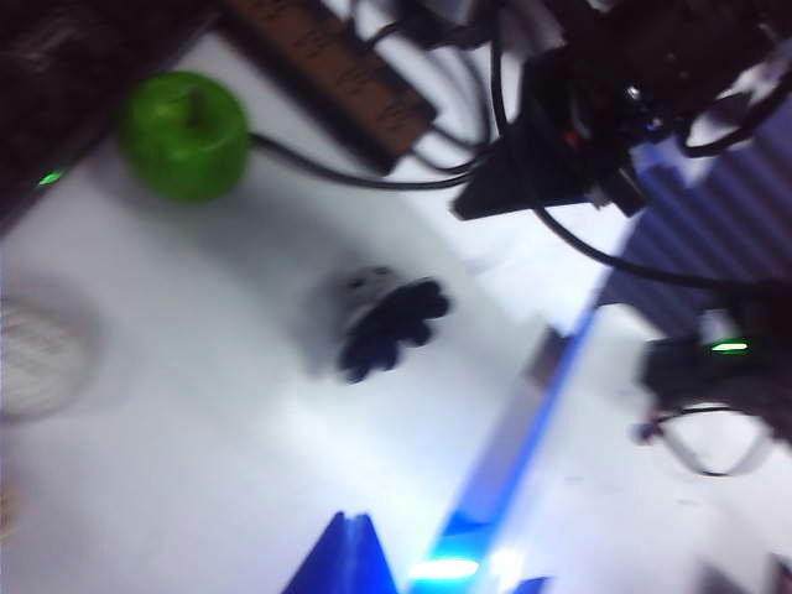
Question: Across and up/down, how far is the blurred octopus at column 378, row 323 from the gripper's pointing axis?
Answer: left 1.3 cm and down 12.0 cm

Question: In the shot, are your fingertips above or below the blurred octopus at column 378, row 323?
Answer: below

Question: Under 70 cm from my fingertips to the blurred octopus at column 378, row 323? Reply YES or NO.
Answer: YES

